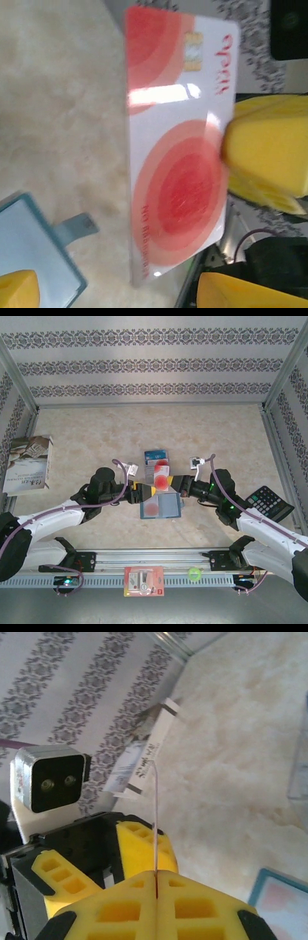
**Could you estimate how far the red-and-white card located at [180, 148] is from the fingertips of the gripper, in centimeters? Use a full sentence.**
The red-and-white card located at [180, 148] is located 5.0 centimeters from the end effector's fingertips.

